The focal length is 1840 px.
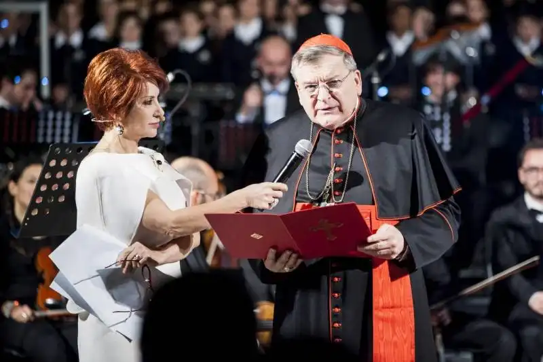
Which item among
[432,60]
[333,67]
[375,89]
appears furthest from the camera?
[432,60]

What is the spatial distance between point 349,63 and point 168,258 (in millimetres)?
1003

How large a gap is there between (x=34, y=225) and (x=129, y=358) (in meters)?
0.81

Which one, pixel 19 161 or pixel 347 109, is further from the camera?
pixel 19 161

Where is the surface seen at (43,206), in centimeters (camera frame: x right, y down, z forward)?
(-91, 10, 731)

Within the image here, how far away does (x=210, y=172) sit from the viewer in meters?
10.8

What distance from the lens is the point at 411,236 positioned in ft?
22.1

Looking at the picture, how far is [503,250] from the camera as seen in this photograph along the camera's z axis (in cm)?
1164

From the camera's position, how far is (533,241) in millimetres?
11685

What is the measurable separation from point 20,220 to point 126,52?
5.05m

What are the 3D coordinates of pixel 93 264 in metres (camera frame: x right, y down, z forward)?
(-0.66, 0.31, 6.80)

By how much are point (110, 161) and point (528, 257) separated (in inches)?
214

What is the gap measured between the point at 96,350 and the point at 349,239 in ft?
3.51

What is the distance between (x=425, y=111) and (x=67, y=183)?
21.9 feet

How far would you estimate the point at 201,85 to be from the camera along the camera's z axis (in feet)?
54.1

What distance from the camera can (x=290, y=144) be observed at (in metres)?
7.28

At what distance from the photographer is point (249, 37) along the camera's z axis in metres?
17.7

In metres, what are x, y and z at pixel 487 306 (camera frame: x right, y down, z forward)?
(1.46, 0.85, 12.42)

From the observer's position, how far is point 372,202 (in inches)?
274

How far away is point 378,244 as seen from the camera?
645 centimetres

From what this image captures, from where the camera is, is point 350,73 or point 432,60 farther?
point 432,60

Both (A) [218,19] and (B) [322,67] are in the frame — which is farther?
(A) [218,19]

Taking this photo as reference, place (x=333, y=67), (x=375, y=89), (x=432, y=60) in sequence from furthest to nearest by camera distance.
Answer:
(x=432, y=60) → (x=375, y=89) → (x=333, y=67)
